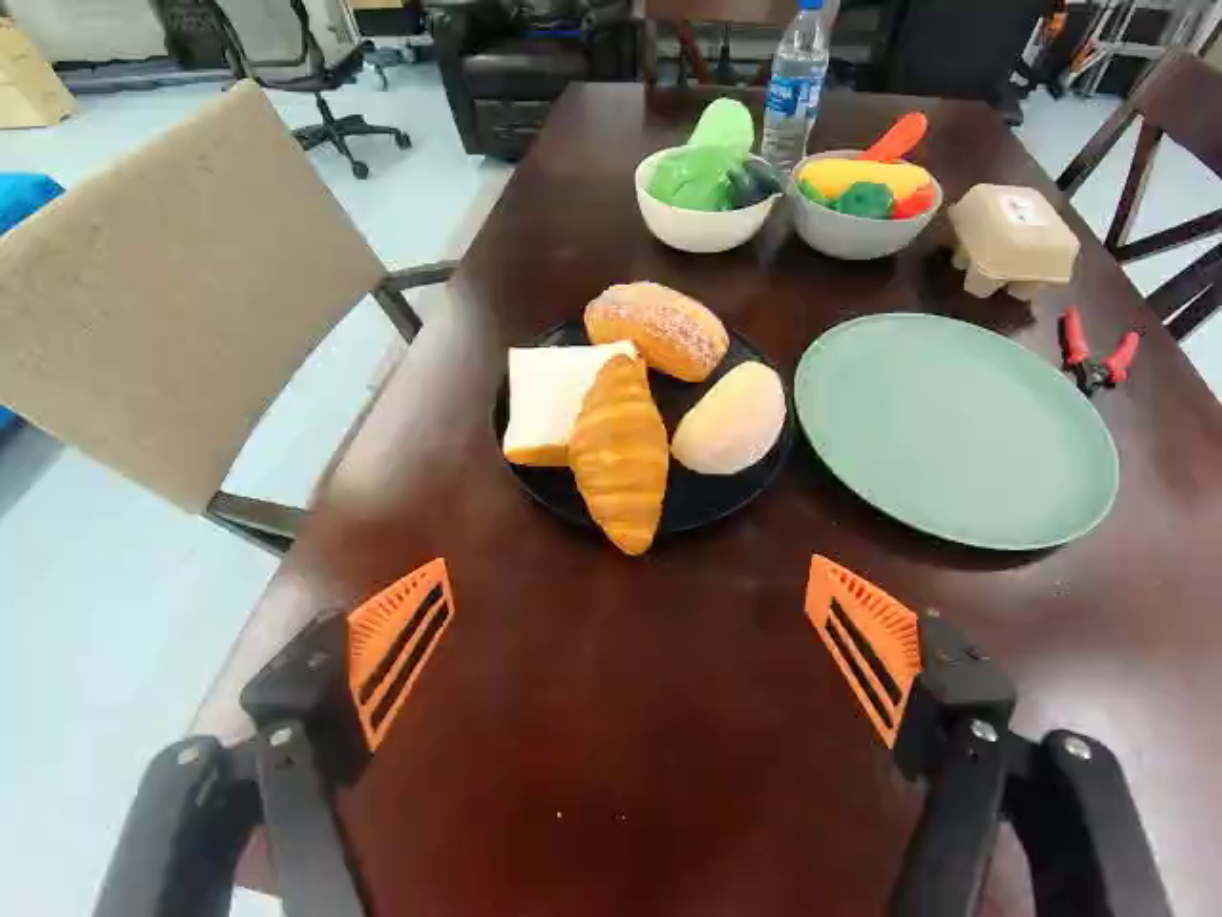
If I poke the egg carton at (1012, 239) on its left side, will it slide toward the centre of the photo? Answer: No
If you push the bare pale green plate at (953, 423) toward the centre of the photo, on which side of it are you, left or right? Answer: Right
